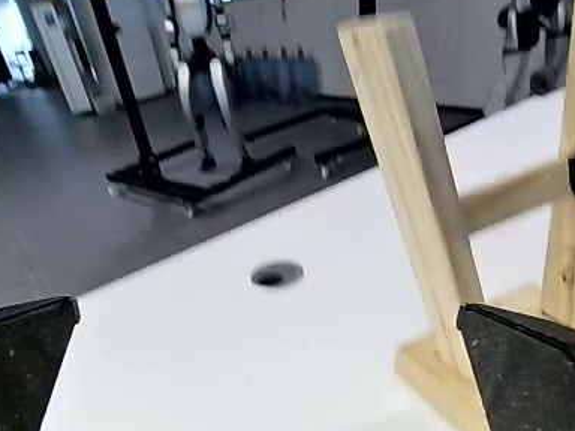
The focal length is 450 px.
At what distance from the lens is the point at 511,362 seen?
7.7cm

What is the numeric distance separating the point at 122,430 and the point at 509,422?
0.321m

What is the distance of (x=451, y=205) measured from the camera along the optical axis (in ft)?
0.692

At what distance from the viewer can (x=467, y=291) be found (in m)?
0.223

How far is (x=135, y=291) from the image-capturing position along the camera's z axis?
0.496 meters

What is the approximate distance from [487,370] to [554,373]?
0.020 metres

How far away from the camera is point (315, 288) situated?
0.450 meters

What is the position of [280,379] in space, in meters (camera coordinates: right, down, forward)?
(-0.005, 0.129, 0.344)

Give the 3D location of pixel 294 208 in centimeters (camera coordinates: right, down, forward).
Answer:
(0.9, -0.8, 62.0)

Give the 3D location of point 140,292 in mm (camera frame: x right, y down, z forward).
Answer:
(-163, 85, 491)

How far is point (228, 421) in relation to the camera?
315 millimetres

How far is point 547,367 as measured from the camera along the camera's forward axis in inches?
2.62

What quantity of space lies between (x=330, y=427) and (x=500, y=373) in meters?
0.247

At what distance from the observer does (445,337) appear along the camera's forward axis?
0.853 ft

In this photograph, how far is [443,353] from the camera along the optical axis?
0.279m
